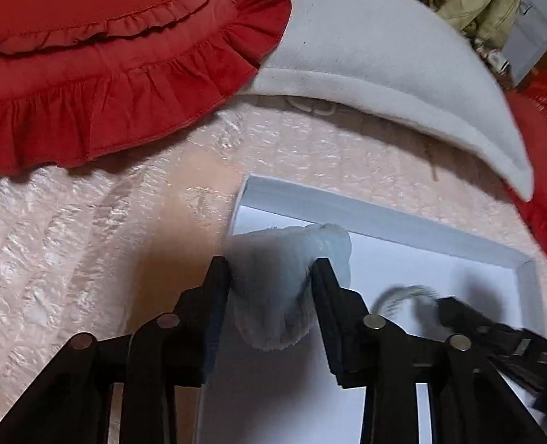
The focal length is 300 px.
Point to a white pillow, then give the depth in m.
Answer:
(378, 51), 0.210 m

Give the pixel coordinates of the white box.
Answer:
(529, 291)

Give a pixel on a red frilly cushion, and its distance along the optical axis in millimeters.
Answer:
(81,42), 122 millimeters

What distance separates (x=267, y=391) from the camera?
14.4cm

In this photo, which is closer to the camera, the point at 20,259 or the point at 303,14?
the point at 20,259

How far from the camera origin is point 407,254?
21.9cm

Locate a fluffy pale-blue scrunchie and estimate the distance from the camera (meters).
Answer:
[289,281], 0.117 meters

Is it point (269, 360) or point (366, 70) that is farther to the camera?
point (366, 70)

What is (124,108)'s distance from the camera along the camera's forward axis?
5.50 inches

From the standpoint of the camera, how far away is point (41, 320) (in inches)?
4.72

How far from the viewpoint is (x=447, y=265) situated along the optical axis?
0.749ft

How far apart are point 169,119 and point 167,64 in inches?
1.43

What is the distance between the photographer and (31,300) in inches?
4.79

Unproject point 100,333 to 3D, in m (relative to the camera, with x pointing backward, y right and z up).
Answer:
(-0.127, -0.089, -0.060)

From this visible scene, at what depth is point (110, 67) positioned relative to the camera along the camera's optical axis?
0.132 metres

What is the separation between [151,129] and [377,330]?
0.149m

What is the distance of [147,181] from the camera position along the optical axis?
165 mm

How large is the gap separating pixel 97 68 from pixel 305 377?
0.212m

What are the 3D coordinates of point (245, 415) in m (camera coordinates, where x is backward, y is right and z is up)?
(-0.134, -0.014, -0.105)

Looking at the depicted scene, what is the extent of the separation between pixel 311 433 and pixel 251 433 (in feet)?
0.115

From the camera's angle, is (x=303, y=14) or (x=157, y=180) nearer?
(x=157, y=180)

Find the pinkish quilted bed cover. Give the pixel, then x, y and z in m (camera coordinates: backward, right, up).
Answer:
[81,229], at (-0.150, -0.115, -0.007)
